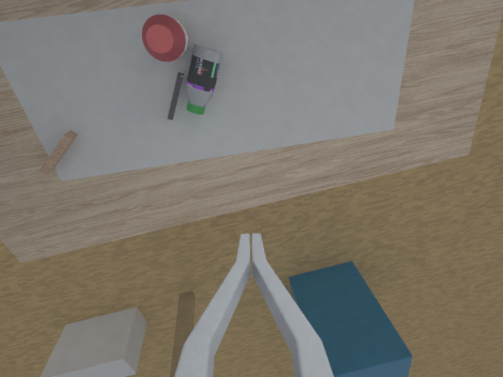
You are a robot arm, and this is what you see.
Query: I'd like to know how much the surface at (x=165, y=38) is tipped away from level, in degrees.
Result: 0
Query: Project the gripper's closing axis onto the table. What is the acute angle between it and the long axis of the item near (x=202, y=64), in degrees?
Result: 72
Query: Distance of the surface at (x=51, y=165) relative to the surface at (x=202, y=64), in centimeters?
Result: 32
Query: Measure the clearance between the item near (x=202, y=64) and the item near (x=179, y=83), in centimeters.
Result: 1
